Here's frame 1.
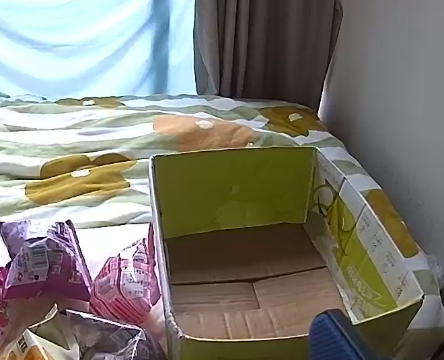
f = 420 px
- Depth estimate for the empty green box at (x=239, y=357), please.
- About 30.2 cm.
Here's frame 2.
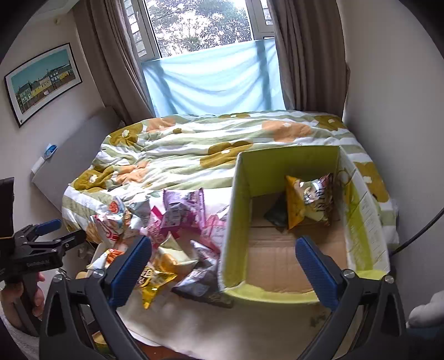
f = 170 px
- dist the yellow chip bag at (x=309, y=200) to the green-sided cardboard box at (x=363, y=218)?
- About 11.2 cm.
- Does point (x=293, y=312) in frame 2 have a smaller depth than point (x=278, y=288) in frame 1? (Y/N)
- Y.
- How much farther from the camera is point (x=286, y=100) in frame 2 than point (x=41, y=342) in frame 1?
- 83.5 cm.
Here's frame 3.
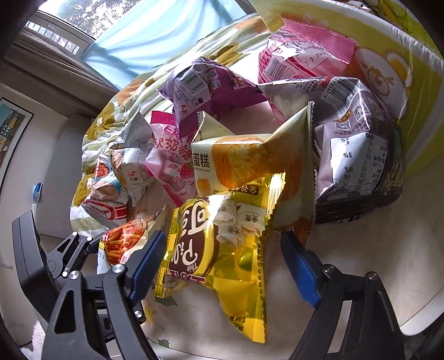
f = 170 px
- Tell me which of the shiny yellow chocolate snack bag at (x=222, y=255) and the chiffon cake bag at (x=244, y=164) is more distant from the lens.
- The chiffon cake bag.
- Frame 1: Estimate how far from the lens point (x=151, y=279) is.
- About 39.7 cm.
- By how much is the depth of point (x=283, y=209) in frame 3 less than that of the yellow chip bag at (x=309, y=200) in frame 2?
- 18.5 cm.
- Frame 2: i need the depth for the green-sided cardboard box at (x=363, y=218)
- About 21.2 cm.
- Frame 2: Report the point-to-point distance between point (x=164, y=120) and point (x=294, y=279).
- About 129.5 cm.
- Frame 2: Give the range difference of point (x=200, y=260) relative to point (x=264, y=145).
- About -55.3 cm.
